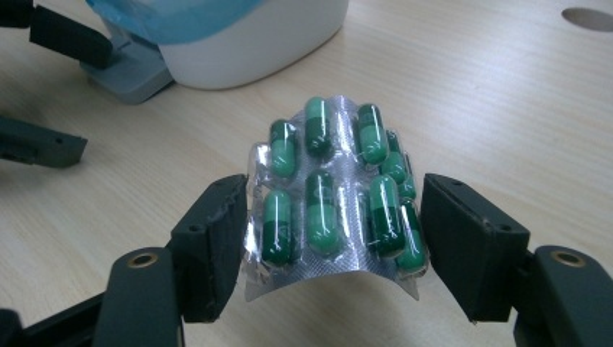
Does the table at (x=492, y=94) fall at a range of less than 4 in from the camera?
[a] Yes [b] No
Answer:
b
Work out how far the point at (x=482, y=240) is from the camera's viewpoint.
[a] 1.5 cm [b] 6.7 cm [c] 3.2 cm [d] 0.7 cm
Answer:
b
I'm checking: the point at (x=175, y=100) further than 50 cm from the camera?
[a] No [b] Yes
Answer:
a
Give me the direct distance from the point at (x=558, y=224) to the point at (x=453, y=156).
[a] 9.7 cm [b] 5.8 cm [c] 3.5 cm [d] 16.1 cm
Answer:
b
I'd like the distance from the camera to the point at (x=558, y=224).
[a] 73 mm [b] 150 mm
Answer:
b
